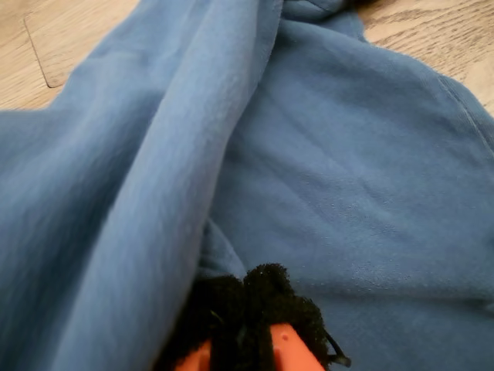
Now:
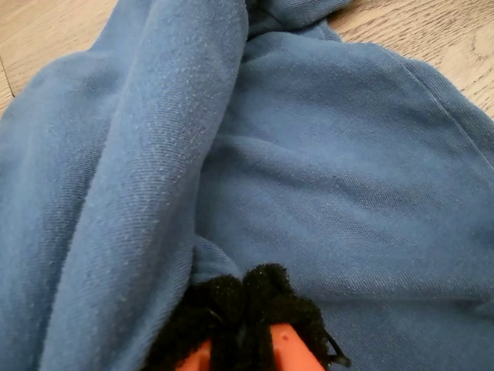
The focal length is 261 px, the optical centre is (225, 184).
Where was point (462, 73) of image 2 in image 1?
[485, 90]
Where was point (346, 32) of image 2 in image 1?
[376, 42]
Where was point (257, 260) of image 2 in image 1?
[282, 254]
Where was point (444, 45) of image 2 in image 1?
[469, 61]
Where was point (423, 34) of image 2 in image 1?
[450, 49]
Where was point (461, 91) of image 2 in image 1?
[484, 106]
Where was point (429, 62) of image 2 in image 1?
[454, 76]
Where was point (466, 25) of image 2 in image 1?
[491, 42]
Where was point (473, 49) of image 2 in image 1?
out of view
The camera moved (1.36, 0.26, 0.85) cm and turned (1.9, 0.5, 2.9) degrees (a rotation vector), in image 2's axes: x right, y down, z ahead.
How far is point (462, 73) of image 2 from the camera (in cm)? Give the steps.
Match in image 1: (485, 90)
Lens distortion: too large to triangulate
Estimated depth: about 11.7 cm
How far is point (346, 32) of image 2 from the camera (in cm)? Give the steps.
Match in image 1: (376, 42)
Lens distortion: small
With the camera's turn undone = (376, 42) rotated by (-1.9, -0.5, -2.9) degrees = (363, 46)
Disparity in x = 363 - 346 = 17 px
Pixels from centre = 363 - 225 = 138 px
Depth = (focal length * move right - pixels from centre * move ahead) / disparity = (261 * 1.36 - 138 * 0.85) / 17 = (354.96 - 117.3) / 17 = 237.66 / 17 = 14.0 cm
